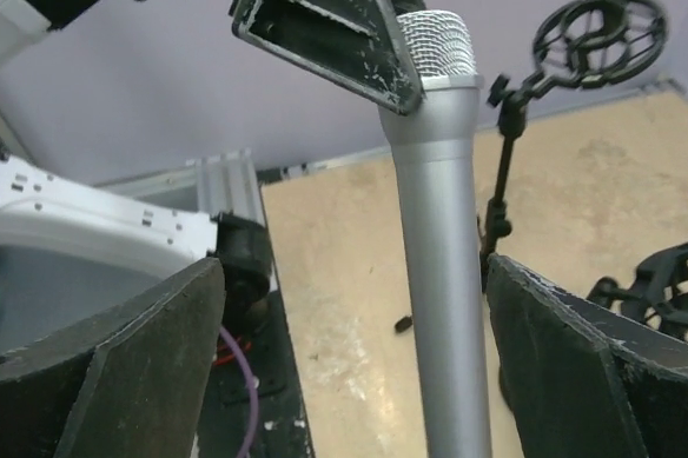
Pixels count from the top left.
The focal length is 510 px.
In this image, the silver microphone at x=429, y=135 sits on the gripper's right.
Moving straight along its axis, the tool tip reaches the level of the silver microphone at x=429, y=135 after 8 cm.
